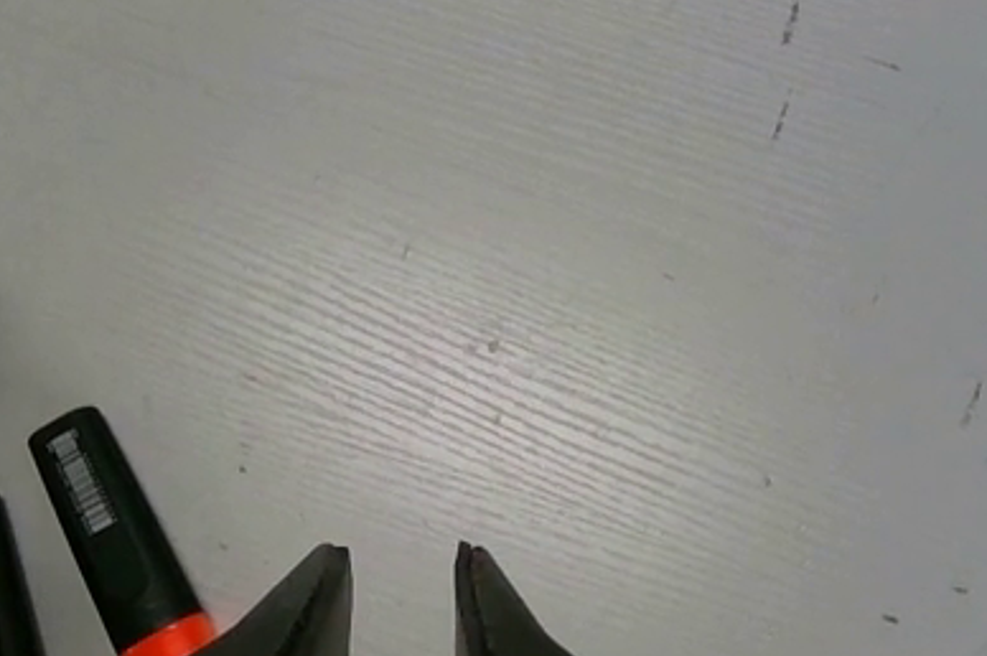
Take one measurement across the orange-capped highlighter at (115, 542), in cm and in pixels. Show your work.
Real size ≈ 2.5 cm
Opposite edges: (78, 563), (157, 521)
Apparent size = √((157 - 78)² + (563 - 521)²) = 89 px
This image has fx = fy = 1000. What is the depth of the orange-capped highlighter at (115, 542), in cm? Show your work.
Distance from the camera = focal length · real size / apparent size = 1000 · 2.5 / 89 = 28.1 cm
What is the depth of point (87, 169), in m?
0.324
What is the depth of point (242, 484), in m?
0.303
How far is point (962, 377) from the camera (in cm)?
29.4
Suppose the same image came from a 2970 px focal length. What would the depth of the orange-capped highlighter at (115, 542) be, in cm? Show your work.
Distance from the camera = focal length · real size / apparent size = 2970 · 2.5 / 89 = 83.4 cm
